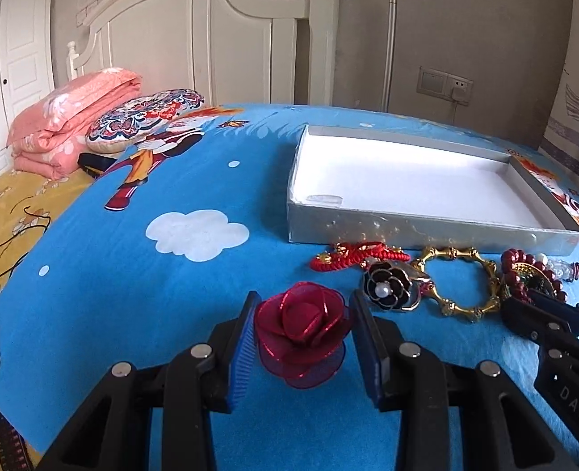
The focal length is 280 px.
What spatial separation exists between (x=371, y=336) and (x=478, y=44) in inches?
35.69

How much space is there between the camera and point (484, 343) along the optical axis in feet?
0.410

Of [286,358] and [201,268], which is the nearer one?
[286,358]

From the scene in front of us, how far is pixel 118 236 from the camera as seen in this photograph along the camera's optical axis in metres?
0.203

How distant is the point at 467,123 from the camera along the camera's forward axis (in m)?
0.684

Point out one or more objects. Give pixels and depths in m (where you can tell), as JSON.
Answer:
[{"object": "red cord", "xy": [364, 253]}, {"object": "red fabric rose", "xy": [303, 331], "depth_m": 0.098}, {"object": "patterned pillow", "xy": [146, 114], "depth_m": 0.577}, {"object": "black flower brooch", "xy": [390, 290], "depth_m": 0.142}, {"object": "folded pink quilt", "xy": [70, 116]}]

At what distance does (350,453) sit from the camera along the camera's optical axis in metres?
0.091

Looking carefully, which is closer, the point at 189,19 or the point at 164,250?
the point at 164,250

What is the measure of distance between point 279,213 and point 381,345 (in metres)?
0.159

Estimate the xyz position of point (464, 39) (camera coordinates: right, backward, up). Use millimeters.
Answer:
(505, -531, 578)

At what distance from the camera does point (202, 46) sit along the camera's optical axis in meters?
0.782

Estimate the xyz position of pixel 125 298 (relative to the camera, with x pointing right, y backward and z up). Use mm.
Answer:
(-109, -156, -41)

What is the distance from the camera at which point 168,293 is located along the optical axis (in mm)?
161

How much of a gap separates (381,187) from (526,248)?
152mm

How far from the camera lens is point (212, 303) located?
0.157 m

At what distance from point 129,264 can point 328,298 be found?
0.152 metres

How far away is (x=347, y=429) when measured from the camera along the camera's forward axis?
100mm
